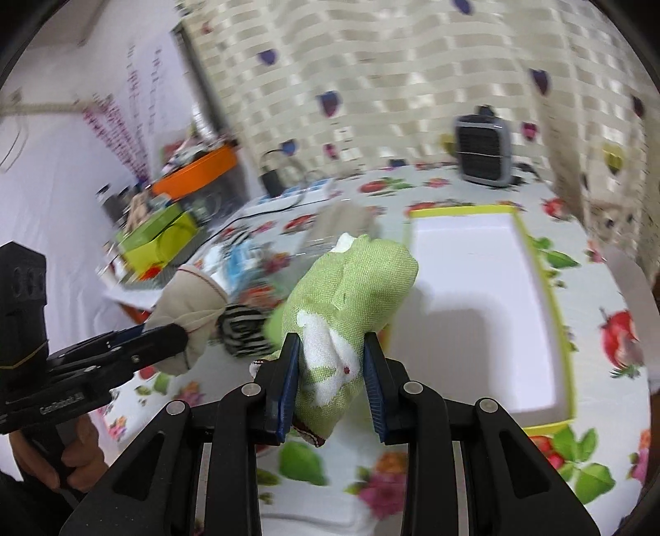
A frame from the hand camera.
In terms of distance from the camera, does point (x=140, y=162) exceed point (x=219, y=247)? Answer: yes
Which is at a greater distance from the camera, point (x=449, y=155) or point (x=203, y=152)? Answer: point (x=203, y=152)
Quick one: depth of point (x=172, y=239)? No need to be exact. Answer: about 58 cm
From where this photo was taken, how far away is point (x=465, y=179)? No need to be exact. Answer: about 43 cm
What's the distance from my viewpoint to point (x=153, y=251)? No need to be exact. Answer: about 56 cm
Estimate the distance that separates point (x=449, y=155) and point (x=153, y=251). No need to be exact. Answer: about 79 cm
How far would I have to move to get from point (x=203, y=152) to point (x=172, y=239) in a straight line? No need to be exact. Answer: about 26 cm
